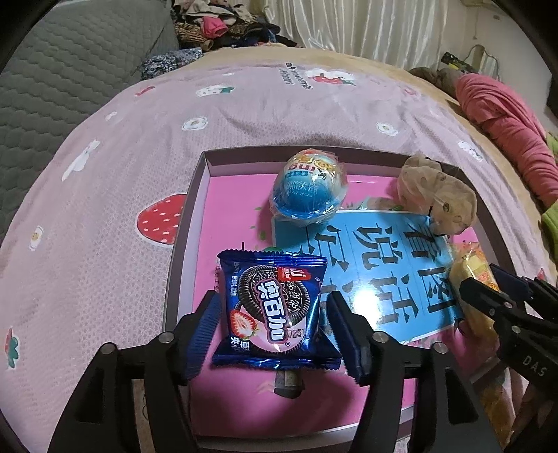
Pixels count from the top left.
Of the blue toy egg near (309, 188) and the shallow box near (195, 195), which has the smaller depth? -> Pretty sure it's the blue toy egg.
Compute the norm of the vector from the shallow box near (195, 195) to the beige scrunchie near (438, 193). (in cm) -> Estimated: 20 cm.
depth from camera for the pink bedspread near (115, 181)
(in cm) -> Somewhere near 19 cm.
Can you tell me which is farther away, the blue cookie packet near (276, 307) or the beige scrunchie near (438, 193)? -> I think the beige scrunchie.
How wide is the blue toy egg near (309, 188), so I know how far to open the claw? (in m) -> Roughly 0.05 m.
